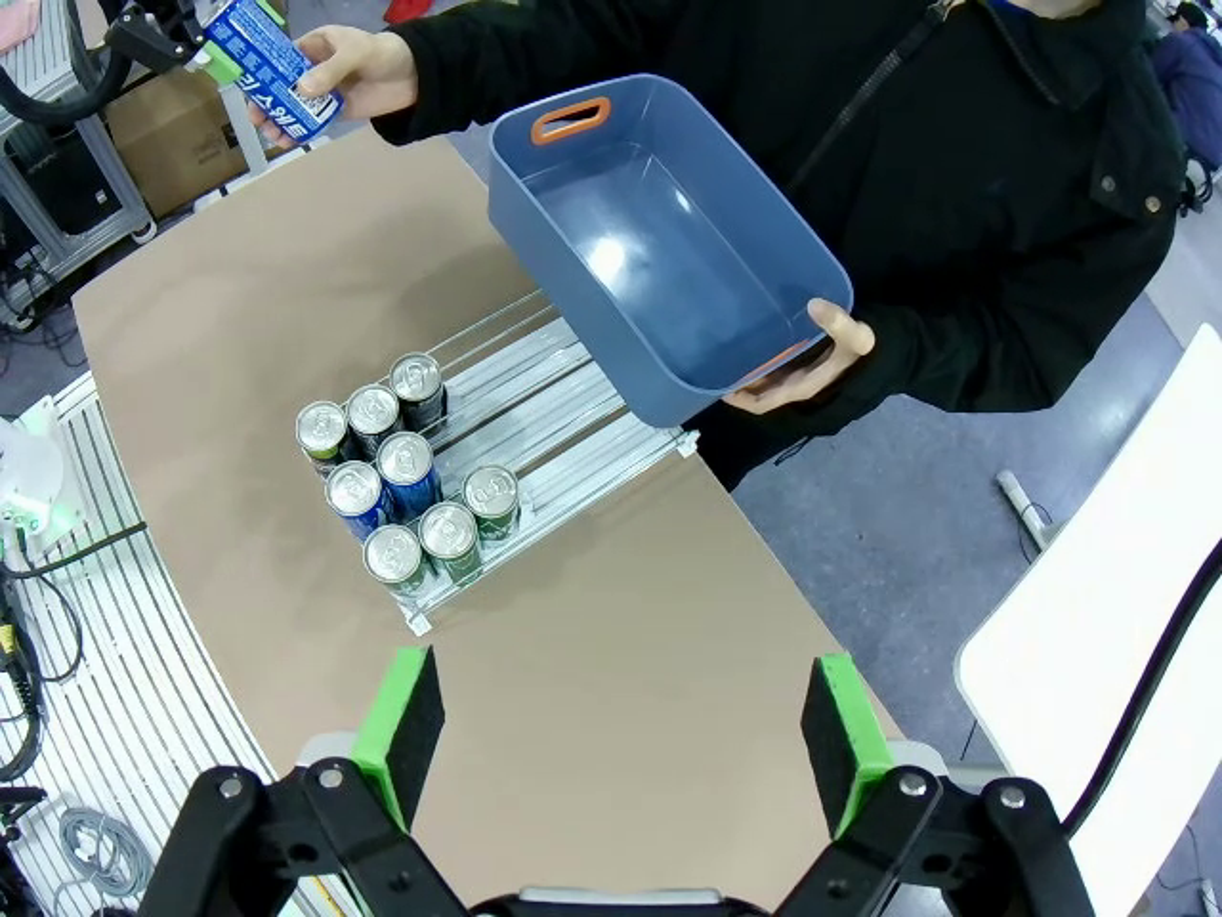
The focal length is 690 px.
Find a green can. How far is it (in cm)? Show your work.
Location: (447, 526)
Edge pixels: (433, 559), (475, 522)
Apparent size = sqrt((475 - 433)**2 + (559 - 522)**2) = 56 px
Real size ~ 4.9 cm
Depth = focal length * real size / apparent size = 690 * 4.9 / 56 = 60.4 cm
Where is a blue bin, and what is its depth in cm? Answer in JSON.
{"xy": [680, 266], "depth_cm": 59.5}
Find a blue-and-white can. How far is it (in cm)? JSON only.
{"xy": [243, 29], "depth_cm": 38.4}
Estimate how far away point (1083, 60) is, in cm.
38.9
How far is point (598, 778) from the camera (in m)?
0.675
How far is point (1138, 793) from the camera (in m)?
0.746
